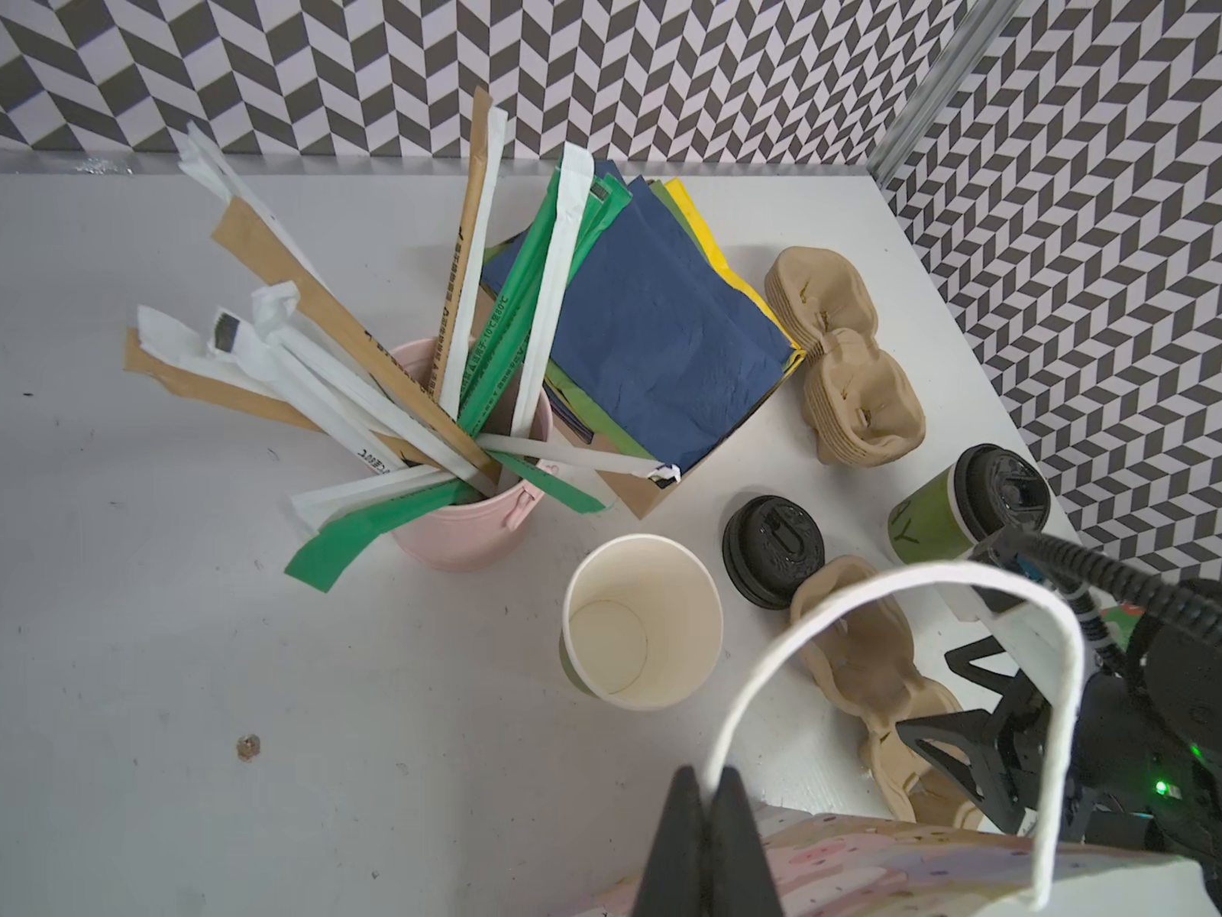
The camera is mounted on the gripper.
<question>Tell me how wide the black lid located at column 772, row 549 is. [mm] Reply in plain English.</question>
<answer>The black lid located at column 772, row 549 has a width of 77 millimetres.</answer>
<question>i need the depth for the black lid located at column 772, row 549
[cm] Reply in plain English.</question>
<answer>Relative to the camera, the black lid located at column 772, row 549 sits at a depth of 42.1 centimetres.</answer>
